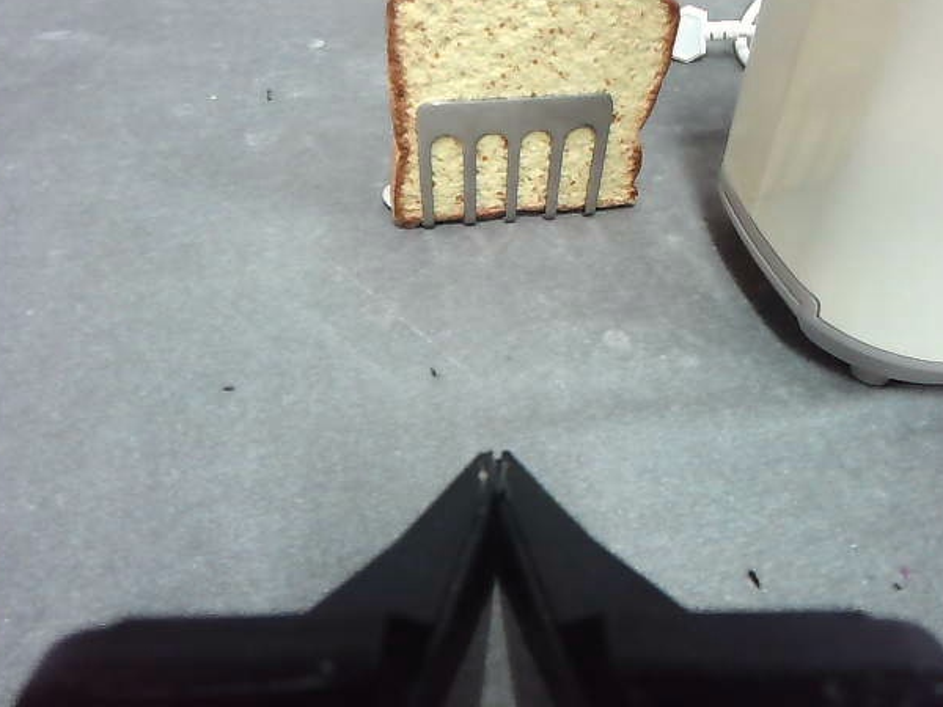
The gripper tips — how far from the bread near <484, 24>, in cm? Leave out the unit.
18.8
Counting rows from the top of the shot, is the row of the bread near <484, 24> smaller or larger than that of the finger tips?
smaller
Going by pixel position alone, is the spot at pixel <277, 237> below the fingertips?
no
